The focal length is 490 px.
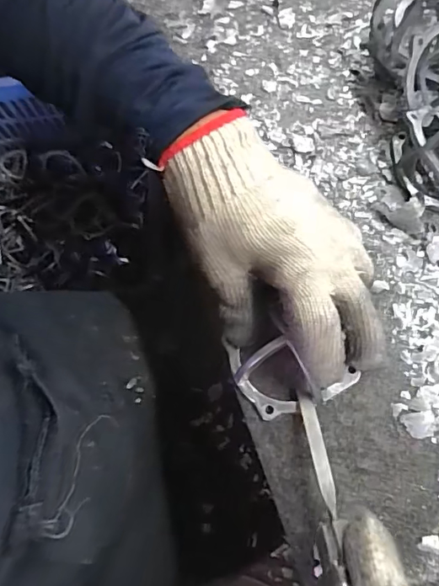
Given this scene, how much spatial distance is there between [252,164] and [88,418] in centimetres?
25.6

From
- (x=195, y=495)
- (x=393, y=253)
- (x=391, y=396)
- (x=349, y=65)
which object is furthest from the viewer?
(x=195, y=495)

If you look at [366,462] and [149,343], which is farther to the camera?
[149,343]

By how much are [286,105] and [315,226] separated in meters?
0.194

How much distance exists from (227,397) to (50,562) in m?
0.220

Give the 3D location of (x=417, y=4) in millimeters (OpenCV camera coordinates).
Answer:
(153, -224, 351)

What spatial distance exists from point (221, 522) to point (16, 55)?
1.510 ft

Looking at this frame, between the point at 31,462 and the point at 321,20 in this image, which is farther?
the point at 321,20

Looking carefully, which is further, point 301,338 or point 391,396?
point 391,396

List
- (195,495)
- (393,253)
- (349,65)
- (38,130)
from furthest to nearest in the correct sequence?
(38,130) → (195,495) → (349,65) → (393,253)

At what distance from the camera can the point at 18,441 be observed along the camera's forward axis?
41.8 cm

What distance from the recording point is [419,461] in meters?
0.311

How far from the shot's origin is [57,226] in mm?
1075

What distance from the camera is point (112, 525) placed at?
1.432 ft

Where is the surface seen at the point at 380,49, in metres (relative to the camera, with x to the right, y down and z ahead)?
(0.141, -0.213, 0.401)

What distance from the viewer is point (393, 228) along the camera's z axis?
0.375 meters

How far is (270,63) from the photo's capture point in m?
0.458

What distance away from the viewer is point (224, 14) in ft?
1.602

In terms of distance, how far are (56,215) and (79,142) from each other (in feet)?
0.555

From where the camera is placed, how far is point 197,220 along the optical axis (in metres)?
0.312

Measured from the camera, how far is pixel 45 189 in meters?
1.102

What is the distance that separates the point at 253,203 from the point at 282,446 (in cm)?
16.1

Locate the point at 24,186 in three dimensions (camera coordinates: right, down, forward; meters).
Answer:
(-0.401, -0.231, 1.120)
